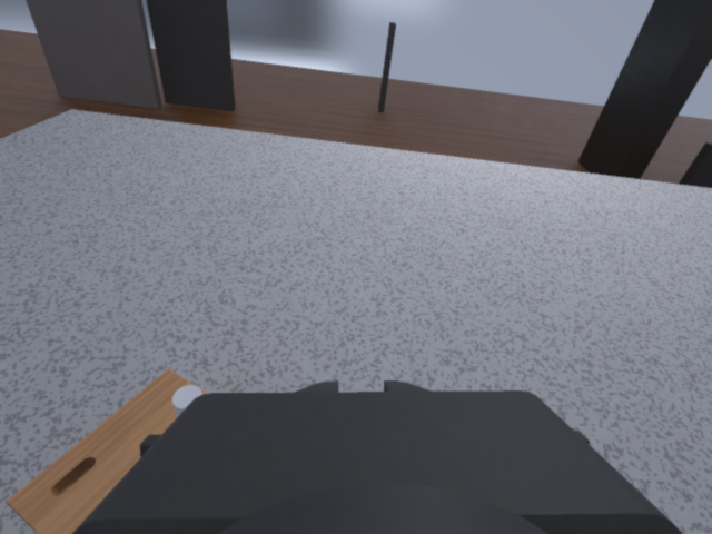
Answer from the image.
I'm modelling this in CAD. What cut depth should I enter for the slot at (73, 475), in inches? Approx. 0.3in.
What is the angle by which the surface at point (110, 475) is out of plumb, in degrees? Approx. 90 deg.
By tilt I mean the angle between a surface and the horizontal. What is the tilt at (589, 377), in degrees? Approx. 0 deg.
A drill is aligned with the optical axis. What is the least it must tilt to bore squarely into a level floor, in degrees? Approx. 53 deg.
